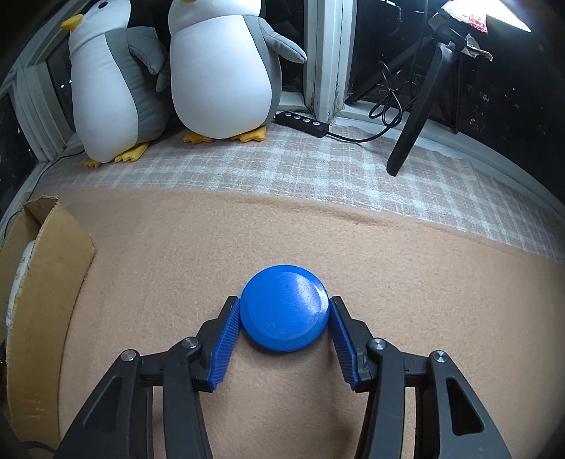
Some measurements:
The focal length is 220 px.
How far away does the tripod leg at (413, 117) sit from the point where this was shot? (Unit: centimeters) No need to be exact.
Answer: 16 centimetres
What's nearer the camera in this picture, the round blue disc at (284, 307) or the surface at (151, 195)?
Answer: the round blue disc at (284, 307)
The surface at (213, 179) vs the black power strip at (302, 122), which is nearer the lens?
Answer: the surface at (213, 179)
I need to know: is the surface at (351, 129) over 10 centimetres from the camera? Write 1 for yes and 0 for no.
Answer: 1
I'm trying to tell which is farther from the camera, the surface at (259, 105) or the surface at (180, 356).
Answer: the surface at (259, 105)
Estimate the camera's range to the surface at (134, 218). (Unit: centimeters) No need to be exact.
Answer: 17 centimetres
